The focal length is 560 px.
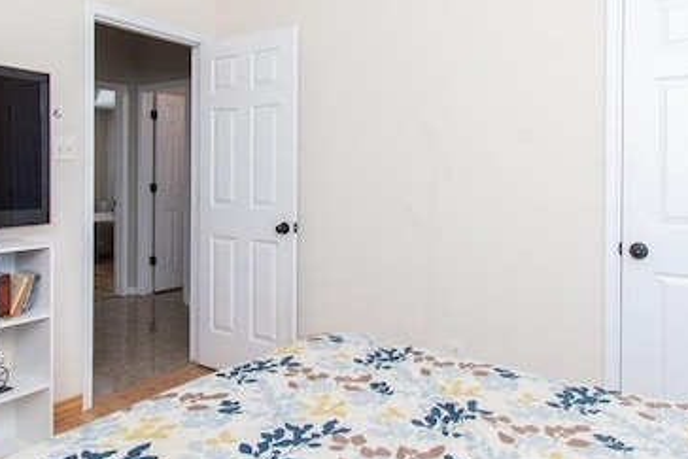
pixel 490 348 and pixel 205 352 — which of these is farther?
pixel 205 352

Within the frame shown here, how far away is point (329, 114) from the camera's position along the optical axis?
3.07 metres

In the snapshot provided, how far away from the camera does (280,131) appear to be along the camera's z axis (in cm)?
314

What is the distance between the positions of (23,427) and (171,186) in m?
3.25

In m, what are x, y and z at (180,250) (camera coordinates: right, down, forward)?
(-1.69, 0.20, 5.76)

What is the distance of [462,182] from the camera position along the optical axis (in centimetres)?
268

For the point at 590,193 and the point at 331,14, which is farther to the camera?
the point at 331,14

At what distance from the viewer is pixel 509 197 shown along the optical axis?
2.57 m

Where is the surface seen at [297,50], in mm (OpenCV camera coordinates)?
(-267, -1030, 3080)

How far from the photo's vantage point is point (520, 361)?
8.63 feet

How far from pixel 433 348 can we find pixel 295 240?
3.12 feet

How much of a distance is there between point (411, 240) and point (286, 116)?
3.28 feet

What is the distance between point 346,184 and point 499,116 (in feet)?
2.99

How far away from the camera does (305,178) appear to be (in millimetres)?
3197

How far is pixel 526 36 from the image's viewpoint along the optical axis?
8.05 feet

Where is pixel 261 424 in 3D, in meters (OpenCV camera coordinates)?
(-0.20, 0.46, 1.37)

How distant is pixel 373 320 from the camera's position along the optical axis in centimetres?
304

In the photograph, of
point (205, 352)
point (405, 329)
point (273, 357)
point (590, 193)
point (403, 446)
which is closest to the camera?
point (403, 446)

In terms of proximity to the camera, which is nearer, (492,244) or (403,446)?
(403,446)

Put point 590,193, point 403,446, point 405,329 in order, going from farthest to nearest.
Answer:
point 405,329 > point 590,193 > point 403,446

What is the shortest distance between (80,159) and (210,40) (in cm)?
115

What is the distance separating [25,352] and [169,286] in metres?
3.17

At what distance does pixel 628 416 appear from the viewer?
1.42m
